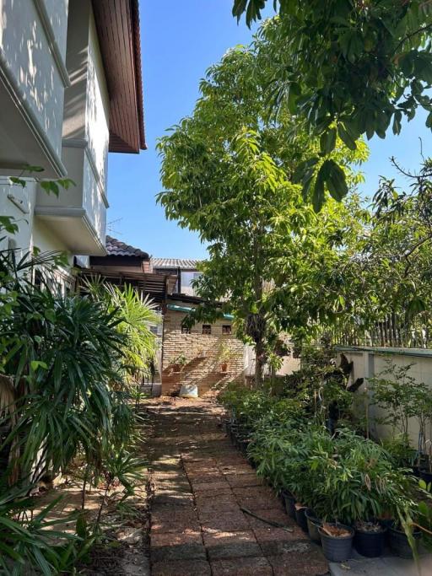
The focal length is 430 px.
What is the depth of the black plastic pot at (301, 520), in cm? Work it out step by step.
Opposite edges: (300, 505), (302, 530)
Real size: about 22.9 cm
Size in pixels = sqrt((302 - 300)^2 + (530 - 505)^2) = 25 px
Distance = focal length * real size / size in pixels = 430 * 22.9 / 25 = 393.9 cm
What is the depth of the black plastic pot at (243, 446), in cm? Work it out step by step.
Opposite edges: (244, 438), (244, 454)
Real size: about 24.1 cm
Size in pixels = 454 - 438 = 16 px
Distance = focal length * real size / size in pixels = 430 * 24.1 / 16 = 647.7 cm
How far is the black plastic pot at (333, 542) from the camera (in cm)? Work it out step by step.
Opposite edges: (335, 523), (335, 563)
Real size: about 30.5 cm
Size in pixels = 563 - 523 = 40 px
Distance = focal length * real size / size in pixels = 430 * 30.5 / 40 = 327.9 cm
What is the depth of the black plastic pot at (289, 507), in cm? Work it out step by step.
Opposite edges: (284, 491), (294, 520)
Real size: about 30.1 cm
Size in pixels = sqrt((294 - 284)^2 + (520 - 491)^2) = 31 px
Distance = focal length * real size / size in pixels = 430 * 30.1 / 31 = 417.5 cm
